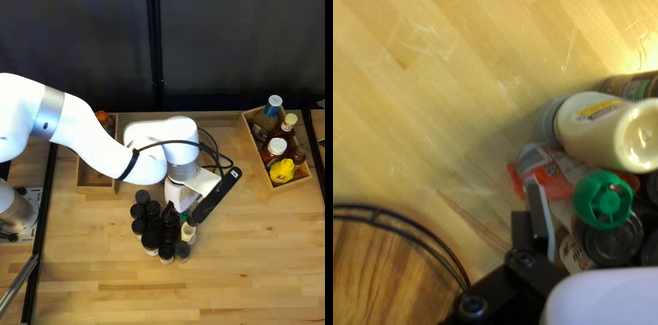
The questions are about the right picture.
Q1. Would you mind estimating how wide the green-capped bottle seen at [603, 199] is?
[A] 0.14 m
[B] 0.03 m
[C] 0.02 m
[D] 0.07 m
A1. [B]

